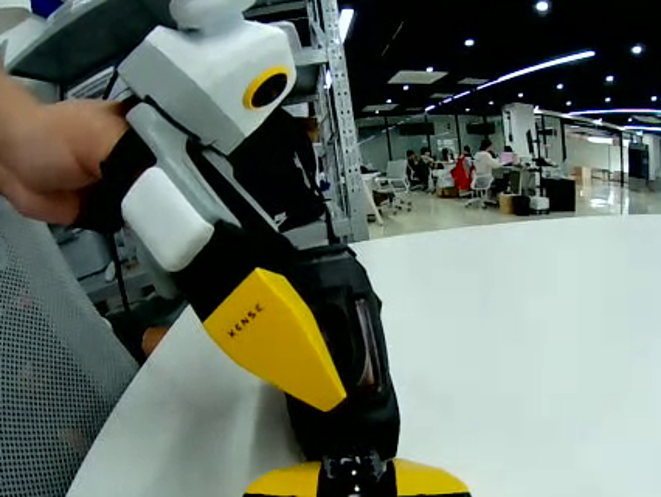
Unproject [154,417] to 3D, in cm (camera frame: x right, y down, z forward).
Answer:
(-11.8, 10.2, 17.1)

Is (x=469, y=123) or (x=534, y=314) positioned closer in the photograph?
(x=534, y=314)

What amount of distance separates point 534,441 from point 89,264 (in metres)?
1.620

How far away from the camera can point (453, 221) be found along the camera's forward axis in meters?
3.700

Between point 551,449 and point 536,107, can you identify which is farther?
point 536,107

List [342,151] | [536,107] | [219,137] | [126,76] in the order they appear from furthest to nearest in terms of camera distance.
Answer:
[536,107], [342,151], [219,137], [126,76]

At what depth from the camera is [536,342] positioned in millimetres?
179

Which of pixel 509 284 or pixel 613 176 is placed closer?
pixel 509 284

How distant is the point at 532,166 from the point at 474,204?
108.3 centimetres

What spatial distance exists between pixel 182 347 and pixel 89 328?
0.090 m

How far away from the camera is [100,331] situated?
22.7cm

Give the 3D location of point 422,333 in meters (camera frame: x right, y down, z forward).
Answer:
(0.066, 0.059, 0.221)

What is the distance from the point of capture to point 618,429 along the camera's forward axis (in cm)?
9.1

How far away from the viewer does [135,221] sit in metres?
0.088

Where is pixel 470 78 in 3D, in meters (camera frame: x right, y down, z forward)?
(2.384, -3.186, 4.979)

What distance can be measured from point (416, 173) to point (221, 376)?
5.934m

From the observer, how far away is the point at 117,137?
0.107 meters

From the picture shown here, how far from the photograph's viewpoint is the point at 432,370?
0.177m

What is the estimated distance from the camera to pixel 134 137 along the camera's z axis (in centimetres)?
10.3

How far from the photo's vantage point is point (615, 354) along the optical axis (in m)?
0.142

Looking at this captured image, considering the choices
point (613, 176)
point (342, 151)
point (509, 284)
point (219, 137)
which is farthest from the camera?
point (613, 176)

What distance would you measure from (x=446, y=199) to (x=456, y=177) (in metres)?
0.413

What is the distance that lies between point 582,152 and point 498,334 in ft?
21.533
